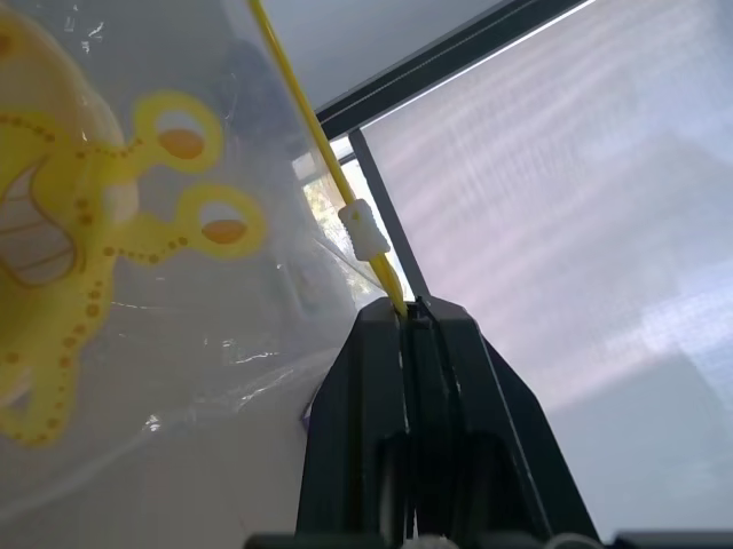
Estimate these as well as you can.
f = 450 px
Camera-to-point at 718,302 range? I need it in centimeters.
70.1
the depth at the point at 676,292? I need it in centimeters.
72.0
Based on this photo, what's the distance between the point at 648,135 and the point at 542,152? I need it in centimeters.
16.9
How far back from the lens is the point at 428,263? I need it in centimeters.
85.4
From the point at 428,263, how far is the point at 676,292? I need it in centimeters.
40.7
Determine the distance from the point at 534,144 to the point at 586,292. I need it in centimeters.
27.8
